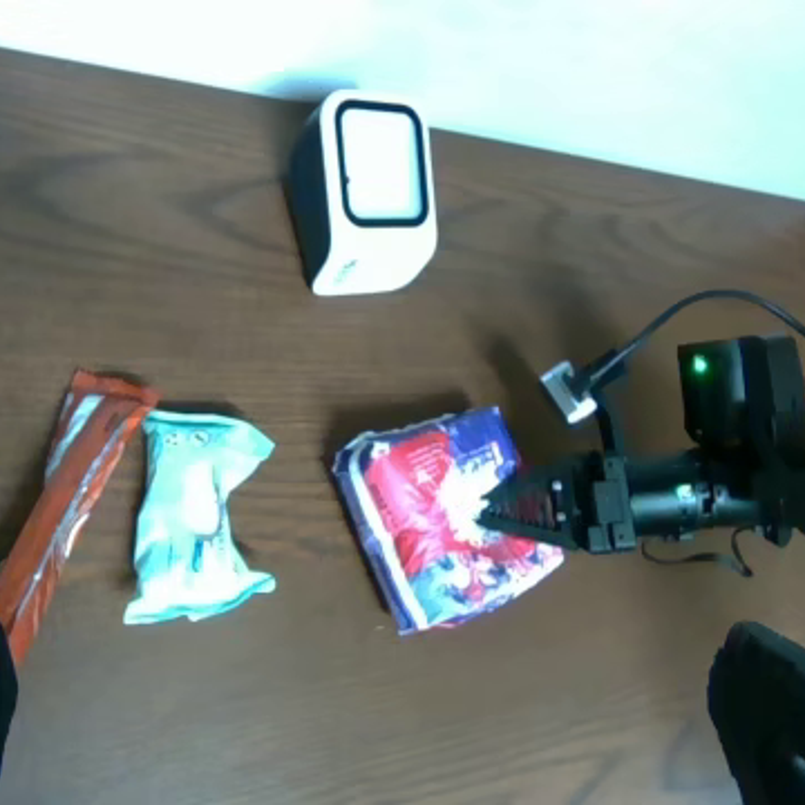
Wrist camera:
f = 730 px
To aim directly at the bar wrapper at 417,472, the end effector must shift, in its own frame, down.
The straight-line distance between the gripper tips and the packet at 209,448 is 33.6 centimeters.
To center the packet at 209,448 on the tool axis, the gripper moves 8.8 centimeters to the left and 13.5 centimeters down.
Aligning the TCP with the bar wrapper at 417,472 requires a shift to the right.
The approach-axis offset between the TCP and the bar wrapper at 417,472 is 32.0 centimeters.
